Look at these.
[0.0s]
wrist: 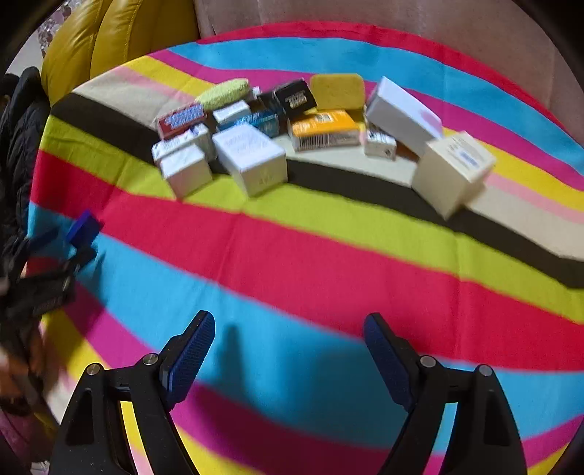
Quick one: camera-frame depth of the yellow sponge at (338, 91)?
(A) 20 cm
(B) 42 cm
A

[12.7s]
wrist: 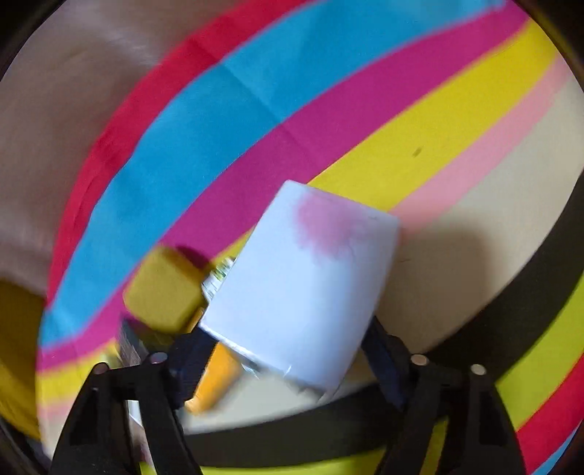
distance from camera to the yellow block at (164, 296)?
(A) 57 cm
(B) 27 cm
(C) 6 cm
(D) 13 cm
D

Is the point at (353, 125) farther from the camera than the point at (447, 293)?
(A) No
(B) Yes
B

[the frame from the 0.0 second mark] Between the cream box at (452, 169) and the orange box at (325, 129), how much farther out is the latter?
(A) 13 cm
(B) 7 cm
B

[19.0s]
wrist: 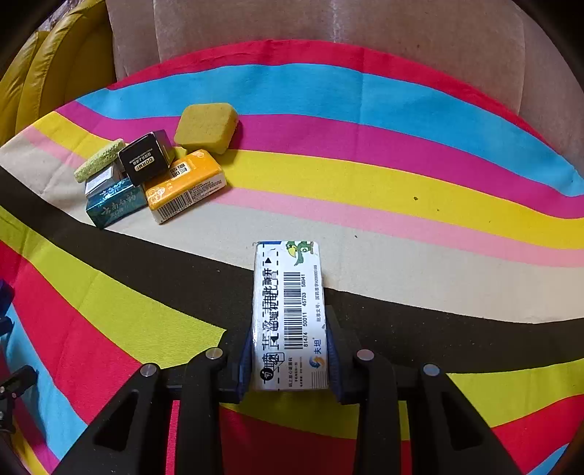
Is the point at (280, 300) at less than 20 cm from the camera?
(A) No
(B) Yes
B

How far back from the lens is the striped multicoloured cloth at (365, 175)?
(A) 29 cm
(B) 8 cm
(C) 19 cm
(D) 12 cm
C

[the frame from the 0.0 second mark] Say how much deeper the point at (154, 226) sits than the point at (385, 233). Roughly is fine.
3 cm

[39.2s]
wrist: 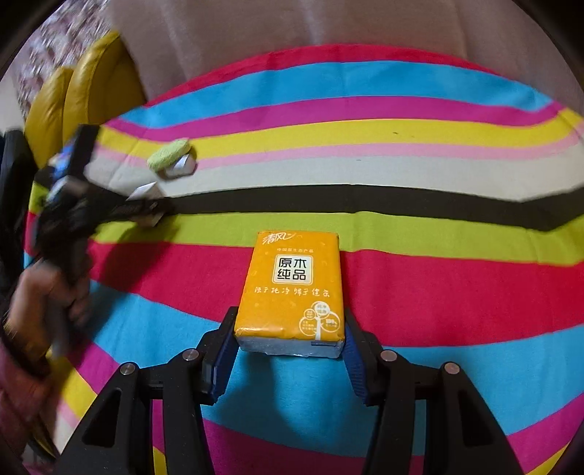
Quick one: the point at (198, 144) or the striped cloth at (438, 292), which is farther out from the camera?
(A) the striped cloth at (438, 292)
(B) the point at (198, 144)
B

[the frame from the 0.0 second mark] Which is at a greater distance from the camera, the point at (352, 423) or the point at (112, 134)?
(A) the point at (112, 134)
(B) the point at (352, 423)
A

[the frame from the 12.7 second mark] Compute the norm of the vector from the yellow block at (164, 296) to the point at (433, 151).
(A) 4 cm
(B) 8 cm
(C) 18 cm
C

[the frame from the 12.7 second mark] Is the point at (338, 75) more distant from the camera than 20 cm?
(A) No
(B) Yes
A

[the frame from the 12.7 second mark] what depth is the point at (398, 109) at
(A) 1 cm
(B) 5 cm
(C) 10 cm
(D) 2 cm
C

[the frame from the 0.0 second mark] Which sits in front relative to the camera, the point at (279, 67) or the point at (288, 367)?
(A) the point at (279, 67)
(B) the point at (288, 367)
B

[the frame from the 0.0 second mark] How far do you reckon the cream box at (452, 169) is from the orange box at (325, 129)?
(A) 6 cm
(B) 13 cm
B

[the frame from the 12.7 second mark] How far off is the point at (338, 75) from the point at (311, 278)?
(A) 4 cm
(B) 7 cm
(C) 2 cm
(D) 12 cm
D

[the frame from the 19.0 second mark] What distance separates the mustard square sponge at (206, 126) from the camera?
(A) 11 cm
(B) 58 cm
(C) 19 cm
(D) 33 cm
C

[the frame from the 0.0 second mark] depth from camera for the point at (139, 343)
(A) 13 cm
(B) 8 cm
A

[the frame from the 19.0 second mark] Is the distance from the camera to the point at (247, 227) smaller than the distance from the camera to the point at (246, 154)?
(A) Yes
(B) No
A

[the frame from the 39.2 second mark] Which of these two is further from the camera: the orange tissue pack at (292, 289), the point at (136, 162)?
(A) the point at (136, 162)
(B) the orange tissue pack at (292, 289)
A

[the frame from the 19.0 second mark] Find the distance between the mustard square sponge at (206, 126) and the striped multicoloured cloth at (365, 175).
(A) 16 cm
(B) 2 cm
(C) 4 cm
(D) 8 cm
A

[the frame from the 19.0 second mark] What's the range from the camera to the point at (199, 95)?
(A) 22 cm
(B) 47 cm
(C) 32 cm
A

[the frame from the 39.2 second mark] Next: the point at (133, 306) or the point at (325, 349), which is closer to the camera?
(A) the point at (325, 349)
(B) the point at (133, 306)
A

